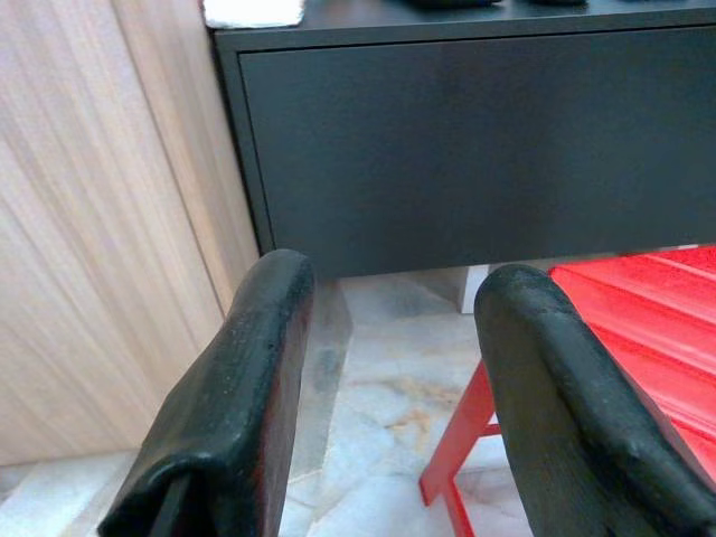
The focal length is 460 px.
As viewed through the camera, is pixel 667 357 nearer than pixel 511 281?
No

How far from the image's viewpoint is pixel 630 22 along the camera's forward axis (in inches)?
19.43

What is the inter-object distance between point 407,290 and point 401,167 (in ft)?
1.434

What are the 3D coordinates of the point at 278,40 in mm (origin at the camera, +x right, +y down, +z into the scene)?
(-82, -229, 460)

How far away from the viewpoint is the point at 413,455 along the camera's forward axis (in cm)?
70.4

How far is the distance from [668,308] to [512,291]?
0.294 meters

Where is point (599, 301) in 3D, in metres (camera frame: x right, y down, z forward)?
(0.172, 0.025, 0.322)

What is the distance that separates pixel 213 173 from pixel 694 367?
16.13 inches

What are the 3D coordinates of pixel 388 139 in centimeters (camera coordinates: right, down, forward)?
(3.6, -15.2, 54.5)

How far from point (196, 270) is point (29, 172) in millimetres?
148

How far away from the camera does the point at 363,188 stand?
58.7cm

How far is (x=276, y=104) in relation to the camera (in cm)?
50.1

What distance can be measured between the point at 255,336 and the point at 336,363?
0.794 metres

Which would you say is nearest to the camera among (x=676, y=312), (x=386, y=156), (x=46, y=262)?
(x=676, y=312)

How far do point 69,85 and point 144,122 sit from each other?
5.0cm

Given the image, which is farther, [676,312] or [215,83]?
[215,83]

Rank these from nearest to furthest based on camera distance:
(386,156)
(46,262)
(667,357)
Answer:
(667,357) → (46,262) → (386,156)

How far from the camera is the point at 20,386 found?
517 millimetres

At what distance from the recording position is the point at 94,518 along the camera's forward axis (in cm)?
65.1

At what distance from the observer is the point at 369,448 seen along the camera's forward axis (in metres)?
0.716

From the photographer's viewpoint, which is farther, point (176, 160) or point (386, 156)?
point (386, 156)

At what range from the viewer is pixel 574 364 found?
6.6cm

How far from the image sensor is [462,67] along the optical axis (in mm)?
500
